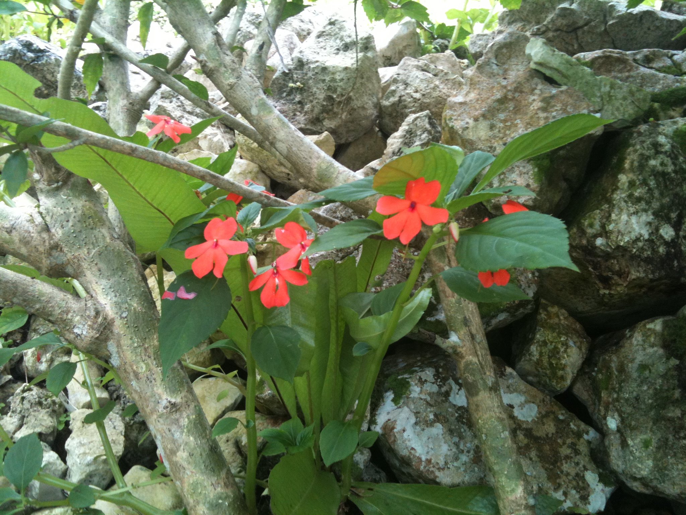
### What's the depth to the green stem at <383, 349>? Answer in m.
0.443

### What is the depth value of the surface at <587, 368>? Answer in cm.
63.3

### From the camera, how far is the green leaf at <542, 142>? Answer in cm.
36.7

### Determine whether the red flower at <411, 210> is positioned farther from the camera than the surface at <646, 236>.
No.

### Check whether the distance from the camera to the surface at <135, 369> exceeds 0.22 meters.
Yes.

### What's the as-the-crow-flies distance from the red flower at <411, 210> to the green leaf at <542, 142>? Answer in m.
0.099

